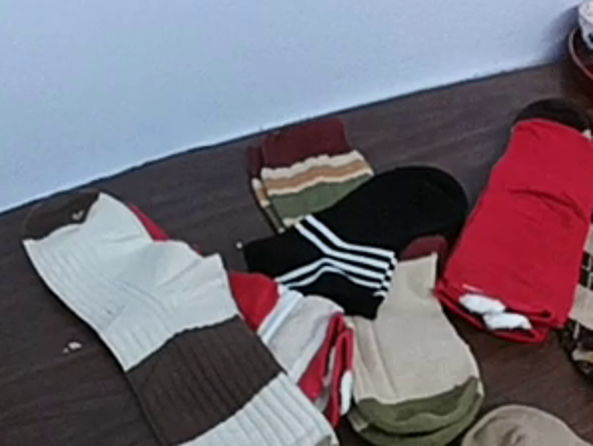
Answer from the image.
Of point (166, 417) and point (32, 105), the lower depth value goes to point (166, 417).
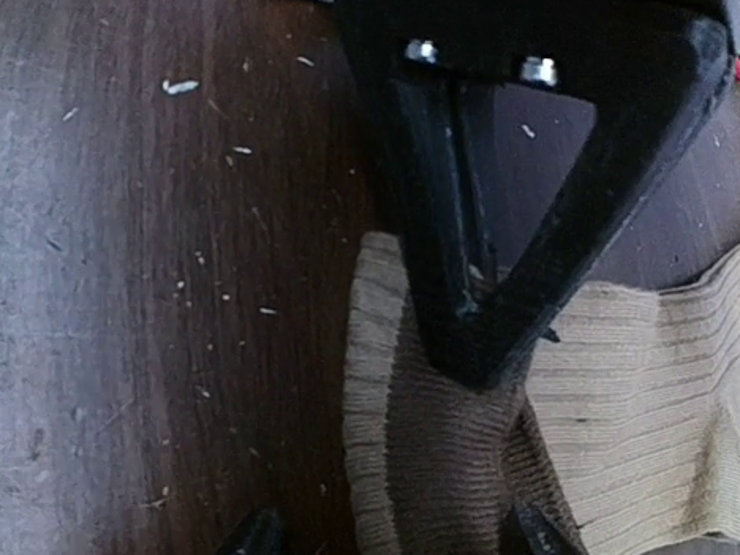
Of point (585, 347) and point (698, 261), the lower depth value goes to point (585, 347).
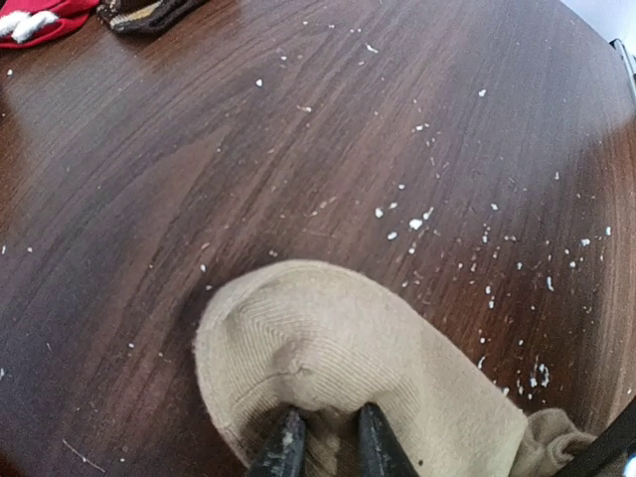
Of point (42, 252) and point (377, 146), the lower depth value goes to point (42, 252).
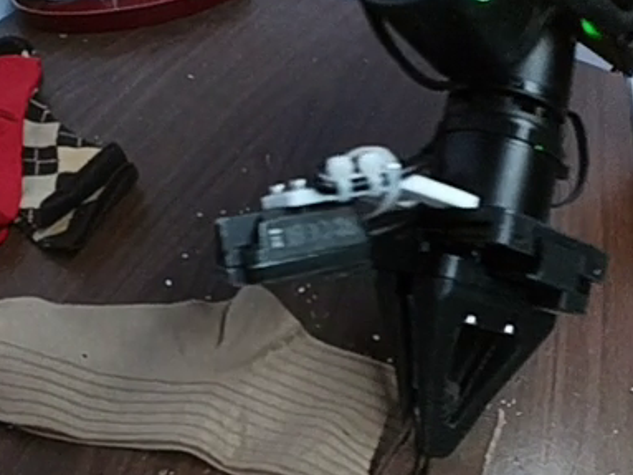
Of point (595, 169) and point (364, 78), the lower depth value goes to point (595, 169).
